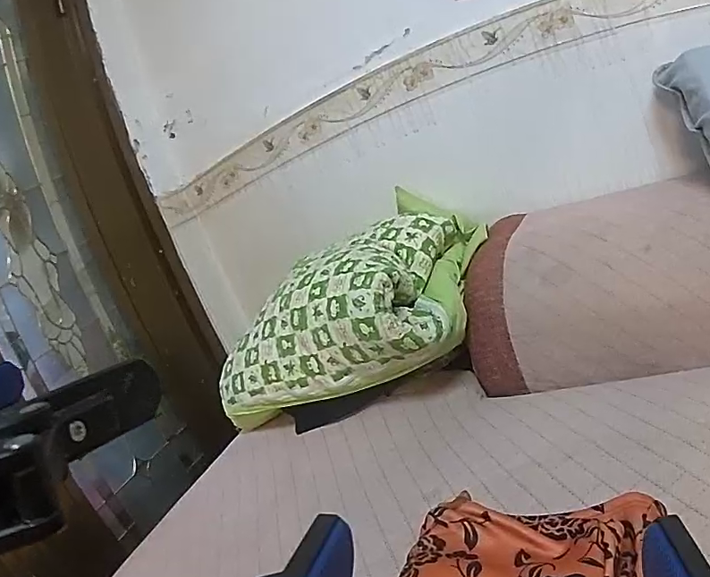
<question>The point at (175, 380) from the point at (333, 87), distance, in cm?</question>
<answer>About 84.5 cm</answer>
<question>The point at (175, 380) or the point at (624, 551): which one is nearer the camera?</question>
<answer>The point at (624, 551)</answer>
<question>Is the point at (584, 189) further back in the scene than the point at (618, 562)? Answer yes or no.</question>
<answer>Yes</answer>
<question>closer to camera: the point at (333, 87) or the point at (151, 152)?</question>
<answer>The point at (333, 87)</answer>
